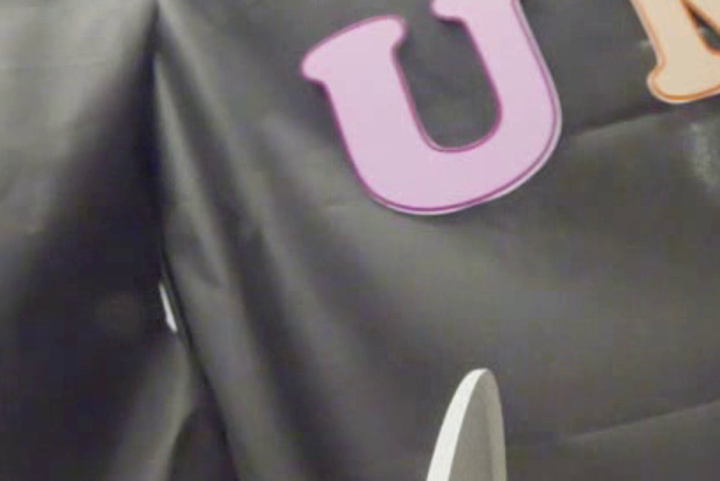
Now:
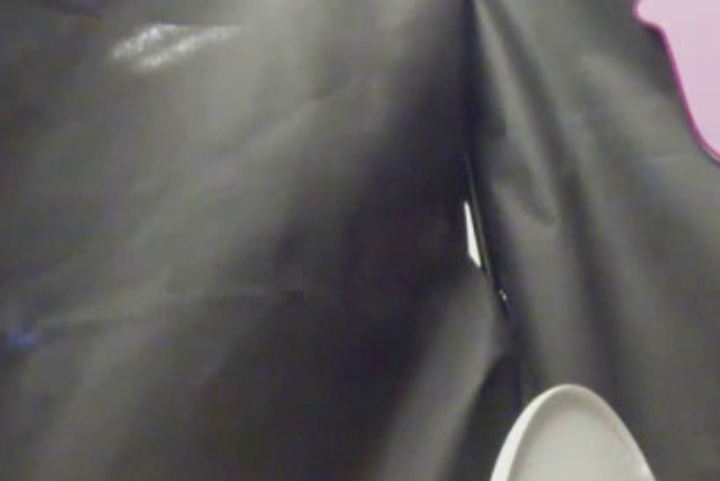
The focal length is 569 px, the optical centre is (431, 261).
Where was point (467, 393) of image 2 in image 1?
[167, 444]
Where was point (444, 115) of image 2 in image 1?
[123, 196]
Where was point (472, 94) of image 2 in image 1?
[151, 171]
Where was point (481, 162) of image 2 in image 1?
[164, 235]
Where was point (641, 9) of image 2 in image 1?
[307, 67]
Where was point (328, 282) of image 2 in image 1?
[7, 369]
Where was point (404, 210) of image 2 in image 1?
[75, 296]
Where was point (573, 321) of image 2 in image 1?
[249, 374]
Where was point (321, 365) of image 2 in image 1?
[12, 440]
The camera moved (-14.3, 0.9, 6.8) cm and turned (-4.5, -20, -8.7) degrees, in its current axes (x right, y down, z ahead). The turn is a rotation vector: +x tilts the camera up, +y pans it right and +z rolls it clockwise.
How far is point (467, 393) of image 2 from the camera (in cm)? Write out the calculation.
Same point in image 1: (167, 444)
Lens distortion: too large to triangulate
Depth ~ 48.0 cm
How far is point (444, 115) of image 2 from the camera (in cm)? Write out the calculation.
Same point in image 1: (123, 196)
Lens distortion: too large to triangulate
Depth ~ 58.2 cm
